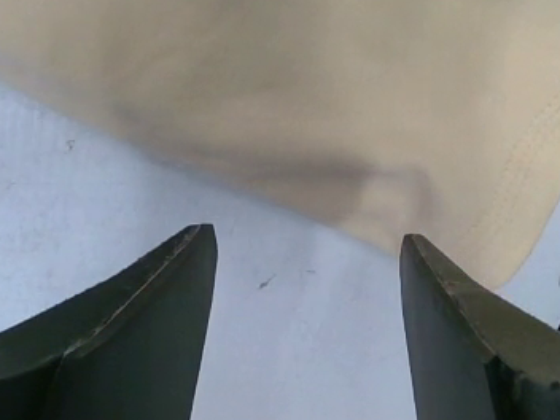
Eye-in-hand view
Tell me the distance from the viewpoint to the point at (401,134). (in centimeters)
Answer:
That's 17.7 cm.
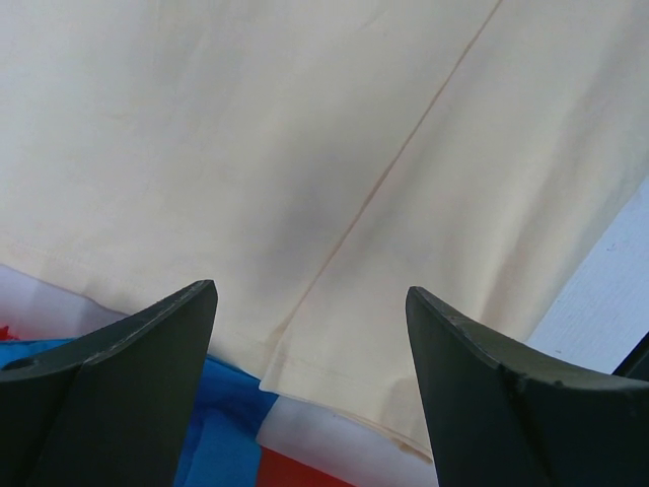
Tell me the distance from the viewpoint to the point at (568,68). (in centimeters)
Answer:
That's 21.6 cm.
